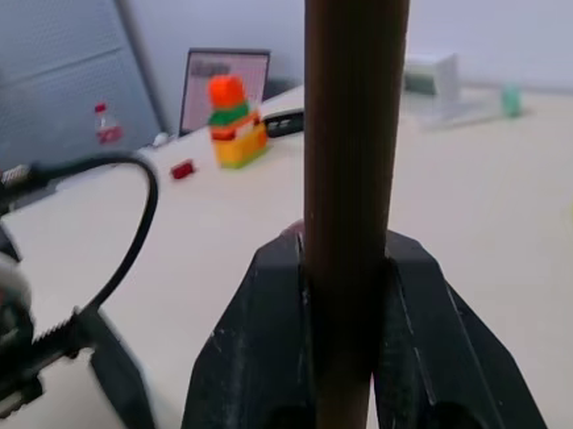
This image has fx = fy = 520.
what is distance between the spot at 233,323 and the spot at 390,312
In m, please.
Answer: 0.022 m.
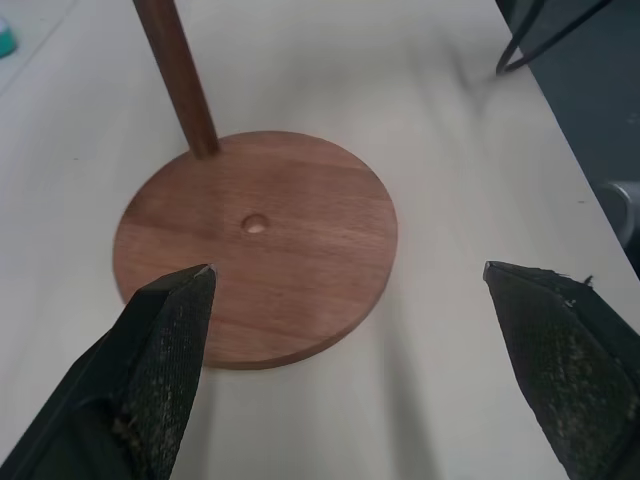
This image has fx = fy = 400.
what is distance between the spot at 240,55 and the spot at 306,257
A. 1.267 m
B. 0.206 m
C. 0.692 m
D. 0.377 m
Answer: B
